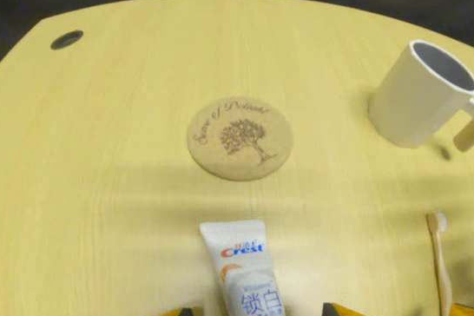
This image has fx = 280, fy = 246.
Is the round cork coaster seen at (240, 134) too wide to fit in a gripper that opens to 70 mm? Write 1 for yes and 0 for no.
Answer:
1
From what you can see on screen, is the white cup up or down from the round cork coaster seen at (240, 134)?
Answer:
up
The white cup: which way does the round cork coaster seen at (240, 134) have to move to get there, right or left?
Answer:
right
